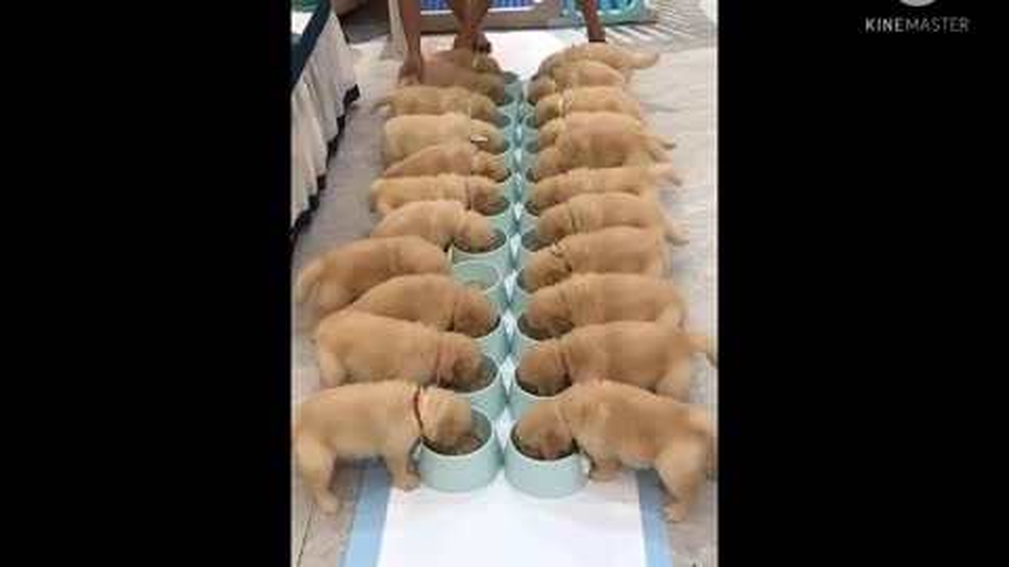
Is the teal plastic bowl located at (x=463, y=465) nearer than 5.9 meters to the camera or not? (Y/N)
Y
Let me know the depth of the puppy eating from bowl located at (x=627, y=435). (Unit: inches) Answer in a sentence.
The camera sees the puppy eating from bowl located at (x=627, y=435) at a depth of 122.5 inches.
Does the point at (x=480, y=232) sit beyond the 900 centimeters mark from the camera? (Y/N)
N
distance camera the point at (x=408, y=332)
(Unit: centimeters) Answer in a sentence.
Along the camera's viewing axis, the point at (x=408, y=332) is 333.8 centimeters out.
